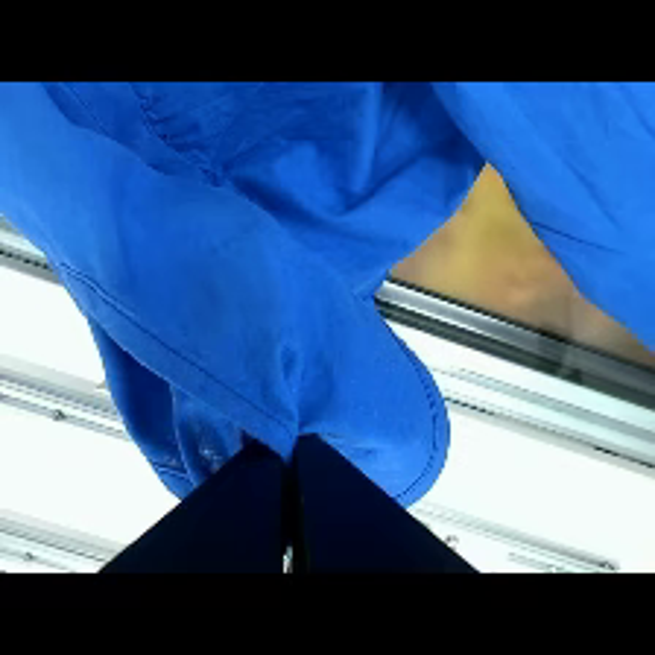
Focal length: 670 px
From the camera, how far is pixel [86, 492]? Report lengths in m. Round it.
0.51
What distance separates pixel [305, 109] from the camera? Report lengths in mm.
344
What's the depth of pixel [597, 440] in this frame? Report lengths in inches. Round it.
18
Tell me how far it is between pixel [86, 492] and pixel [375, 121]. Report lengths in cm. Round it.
34
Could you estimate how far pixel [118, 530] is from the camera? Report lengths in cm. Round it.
52
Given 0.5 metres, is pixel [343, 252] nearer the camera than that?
yes
